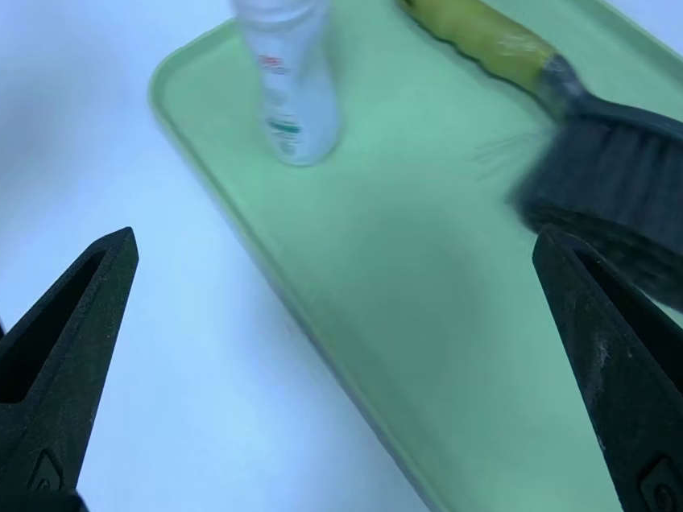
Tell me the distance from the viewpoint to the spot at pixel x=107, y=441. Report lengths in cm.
25.7 centimetres

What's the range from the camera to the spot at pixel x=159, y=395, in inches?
10.4 inches

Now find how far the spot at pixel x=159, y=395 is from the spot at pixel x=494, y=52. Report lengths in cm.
27.0 centimetres

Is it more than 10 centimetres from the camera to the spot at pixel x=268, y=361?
yes

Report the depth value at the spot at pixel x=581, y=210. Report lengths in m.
0.258 metres

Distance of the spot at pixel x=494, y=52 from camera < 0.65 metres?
yes

